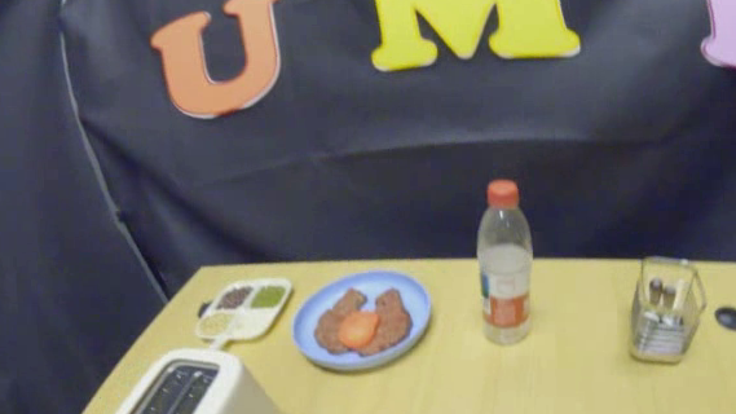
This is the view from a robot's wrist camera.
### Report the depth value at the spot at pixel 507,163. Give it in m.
0.722 m

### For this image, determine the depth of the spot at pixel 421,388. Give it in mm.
438 mm

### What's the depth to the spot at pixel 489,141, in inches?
28.3 in

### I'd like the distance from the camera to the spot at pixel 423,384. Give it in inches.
17.5 in

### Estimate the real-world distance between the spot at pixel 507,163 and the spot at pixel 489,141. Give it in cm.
5.6 cm

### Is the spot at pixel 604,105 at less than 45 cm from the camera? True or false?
false

